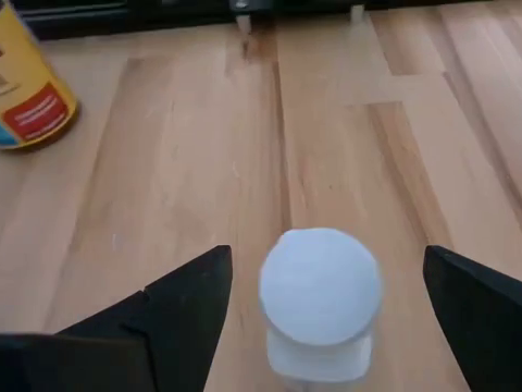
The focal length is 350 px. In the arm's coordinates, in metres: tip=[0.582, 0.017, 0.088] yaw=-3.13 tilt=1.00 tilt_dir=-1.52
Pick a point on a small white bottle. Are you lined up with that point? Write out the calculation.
Small white bottle: pixel (320, 295)
Going straight down, the gripper lands at: (331, 264)
Error right in the image ≈ -0.004 m
Error up in the image ≈ -0.010 m
Image right, in the arm's axes = (cos(yaw), sin(yaw)) = (cos(-3.13), sin(-3.13)) = (-1.000, -0.012)
Image up, in the arm's axes = (-sin(yaw), cos(yaw)) = (0.012, -1.000)
Move = error right · image right + error up · image up = -0.004 · (-1.000, -0.012) + (-0.010) · (0.012, -1.000) = (0.004, 0.010) m
Target = tip + move = (0.582, 0.017) + (0.004, 0.010) = (0.586, 0.027) m
Length of the move = √(0.004² + 0.010²) = 0.011 m
Lined up (within 0.02 m)? 0.011 < 0.02, so yes
